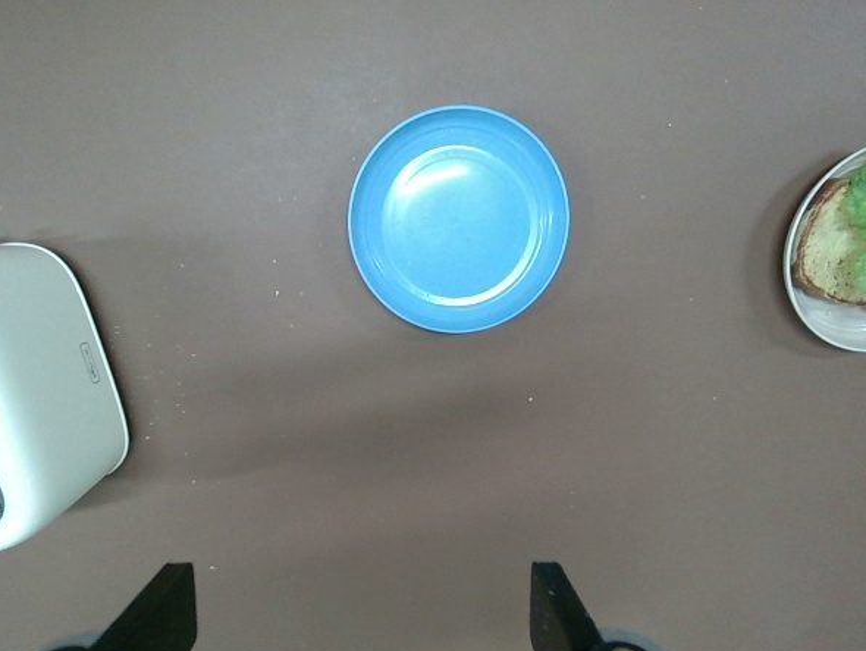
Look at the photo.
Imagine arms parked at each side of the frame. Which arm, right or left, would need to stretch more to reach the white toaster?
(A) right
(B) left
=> A
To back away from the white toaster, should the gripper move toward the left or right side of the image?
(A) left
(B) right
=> B
